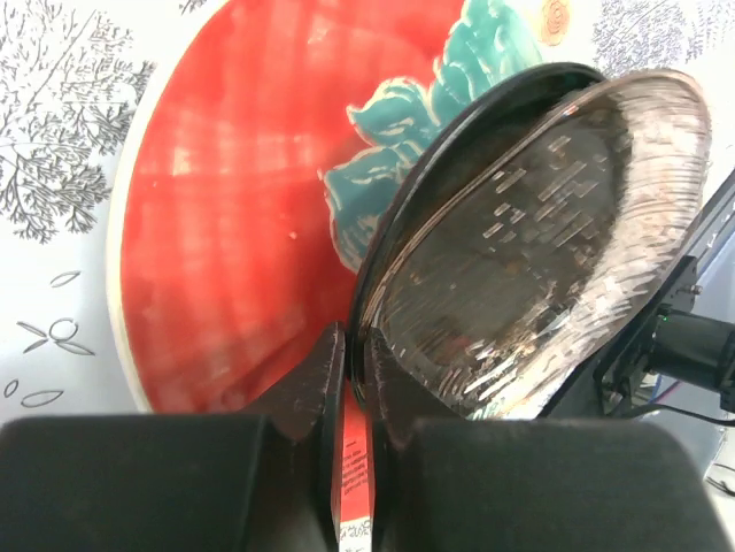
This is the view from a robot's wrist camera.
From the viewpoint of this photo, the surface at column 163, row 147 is 0.112 m away.
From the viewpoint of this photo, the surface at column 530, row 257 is 0.191 m away.
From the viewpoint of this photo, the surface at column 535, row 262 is 0.194 m away.
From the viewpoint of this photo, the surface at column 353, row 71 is 0.153 m away.
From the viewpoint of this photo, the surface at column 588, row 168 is 0.183 m away.
